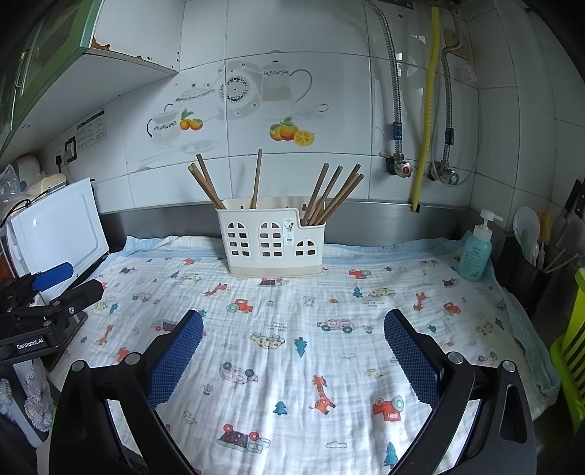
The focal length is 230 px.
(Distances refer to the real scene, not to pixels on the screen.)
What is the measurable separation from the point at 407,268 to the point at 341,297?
0.596 ft

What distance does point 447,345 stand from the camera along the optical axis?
0.257 m

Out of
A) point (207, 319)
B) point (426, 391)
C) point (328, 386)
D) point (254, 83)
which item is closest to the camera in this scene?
point (426, 391)

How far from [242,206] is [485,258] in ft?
1.748

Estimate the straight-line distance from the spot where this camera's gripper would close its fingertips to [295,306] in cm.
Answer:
24.1

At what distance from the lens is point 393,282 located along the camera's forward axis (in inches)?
15.80

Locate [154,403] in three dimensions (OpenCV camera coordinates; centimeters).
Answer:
(-4.8, 5.4, 5.4)

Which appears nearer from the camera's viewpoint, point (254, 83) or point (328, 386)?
point (328, 386)

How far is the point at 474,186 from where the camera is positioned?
1.498ft

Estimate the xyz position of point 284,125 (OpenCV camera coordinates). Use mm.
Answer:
(-17, -273, 445)

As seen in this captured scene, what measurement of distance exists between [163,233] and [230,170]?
26.2cm

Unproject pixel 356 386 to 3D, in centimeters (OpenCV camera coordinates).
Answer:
(7.9, 16.8, 22.9)

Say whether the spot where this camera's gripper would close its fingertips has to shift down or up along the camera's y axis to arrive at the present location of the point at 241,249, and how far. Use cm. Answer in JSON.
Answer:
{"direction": "up", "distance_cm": 3.6}

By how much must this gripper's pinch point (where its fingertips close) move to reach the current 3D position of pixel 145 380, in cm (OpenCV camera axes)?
(-5.2, 1.0, -7.3)

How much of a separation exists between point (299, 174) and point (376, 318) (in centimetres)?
34.9

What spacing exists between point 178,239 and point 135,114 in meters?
0.383

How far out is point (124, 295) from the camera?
0.375m

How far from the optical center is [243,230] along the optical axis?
1.291 ft

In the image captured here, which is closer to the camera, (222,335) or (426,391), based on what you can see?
(426,391)

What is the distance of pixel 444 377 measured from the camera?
57mm

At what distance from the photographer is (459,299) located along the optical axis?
33.7cm

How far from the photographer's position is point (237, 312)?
1.158 ft

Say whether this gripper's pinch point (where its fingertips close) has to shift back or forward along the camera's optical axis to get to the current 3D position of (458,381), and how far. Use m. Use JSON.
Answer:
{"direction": "back", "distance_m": 0.079}

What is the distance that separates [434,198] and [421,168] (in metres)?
0.102

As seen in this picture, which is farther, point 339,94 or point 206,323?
point 339,94

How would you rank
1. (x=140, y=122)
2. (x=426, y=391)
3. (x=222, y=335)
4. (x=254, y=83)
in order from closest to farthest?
(x=426, y=391), (x=222, y=335), (x=254, y=83), (x=140, y=122)

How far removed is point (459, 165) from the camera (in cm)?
44.2
